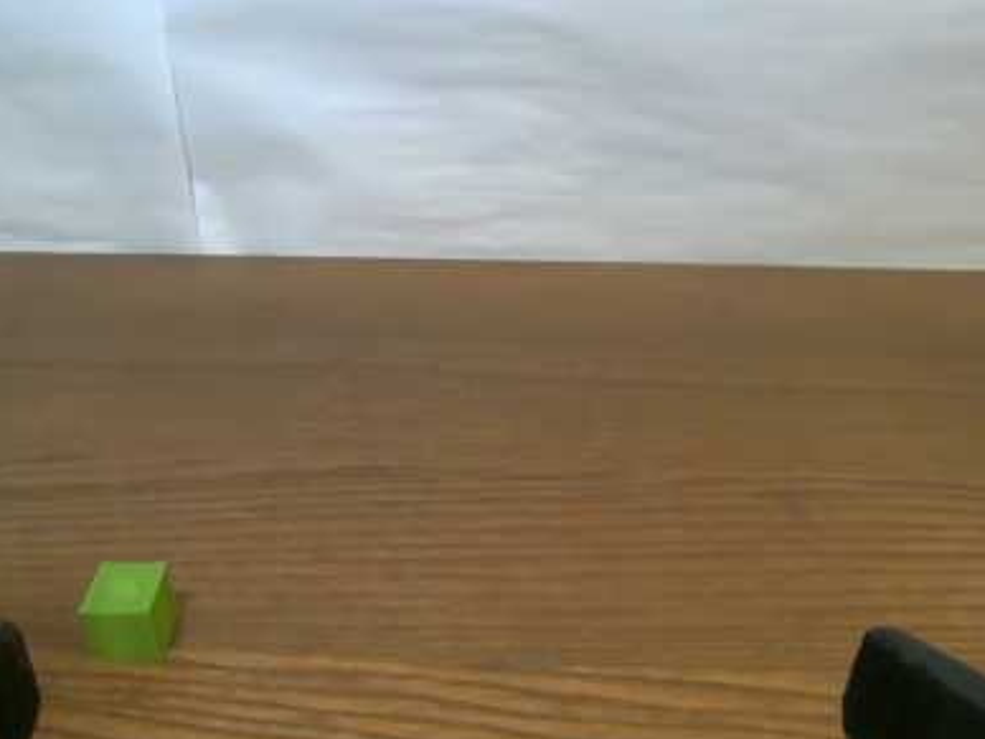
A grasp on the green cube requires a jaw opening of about 1.4 inches.
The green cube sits 12.1 inches from the camera.
